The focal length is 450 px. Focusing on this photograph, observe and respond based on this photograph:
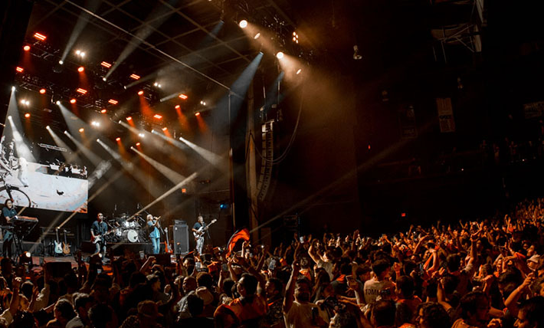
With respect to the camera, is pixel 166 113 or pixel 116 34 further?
pixel 166 113

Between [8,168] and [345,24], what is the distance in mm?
12871

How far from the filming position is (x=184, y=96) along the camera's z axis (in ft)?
63.1

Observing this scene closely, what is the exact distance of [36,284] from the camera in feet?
22.7

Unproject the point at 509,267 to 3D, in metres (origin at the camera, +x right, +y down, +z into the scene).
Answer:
(2.52, 1.11, 4.71)

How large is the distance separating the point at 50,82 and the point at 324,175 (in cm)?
1044

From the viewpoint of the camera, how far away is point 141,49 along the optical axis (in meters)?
15.5

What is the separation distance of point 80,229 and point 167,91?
7053 millimetres

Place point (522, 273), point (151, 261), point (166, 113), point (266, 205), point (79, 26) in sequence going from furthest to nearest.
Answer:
1. point (166, 113)
2. point (266, 205)
3. point (79, 26)
4. point (151, 261)
5. point (522, 273)

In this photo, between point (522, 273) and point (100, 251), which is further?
point (100, 251)

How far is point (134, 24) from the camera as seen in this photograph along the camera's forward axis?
13.7 meters

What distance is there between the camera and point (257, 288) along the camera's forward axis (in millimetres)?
4572

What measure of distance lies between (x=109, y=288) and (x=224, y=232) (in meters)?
14.5

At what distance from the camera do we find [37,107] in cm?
1744

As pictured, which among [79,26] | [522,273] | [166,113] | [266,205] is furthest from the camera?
[166,113]

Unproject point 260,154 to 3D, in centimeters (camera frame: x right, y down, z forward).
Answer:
(-37, -32, 1571)

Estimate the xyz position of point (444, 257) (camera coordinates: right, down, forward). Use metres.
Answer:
(2.83, 1.52, 7.28)

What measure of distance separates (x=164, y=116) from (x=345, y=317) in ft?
61.5

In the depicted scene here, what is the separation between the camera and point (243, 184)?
623 inches

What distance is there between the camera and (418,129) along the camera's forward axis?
73.9ft

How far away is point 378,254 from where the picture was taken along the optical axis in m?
5.90

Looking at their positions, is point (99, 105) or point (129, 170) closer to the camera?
point (99, 105)

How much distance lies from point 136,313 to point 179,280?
241cm
